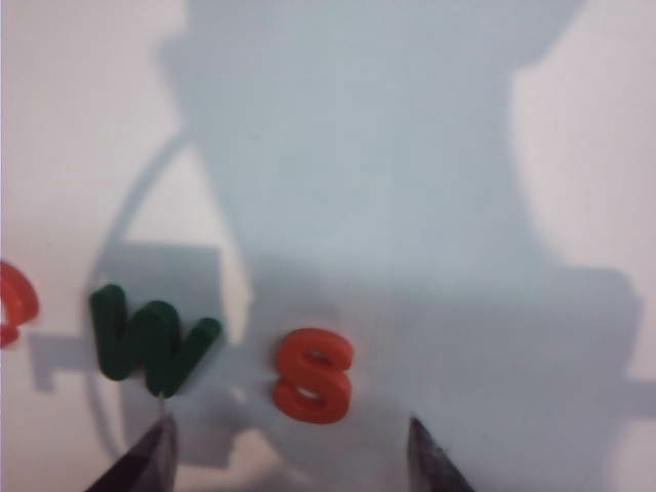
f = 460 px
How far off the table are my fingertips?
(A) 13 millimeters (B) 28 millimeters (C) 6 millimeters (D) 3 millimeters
B
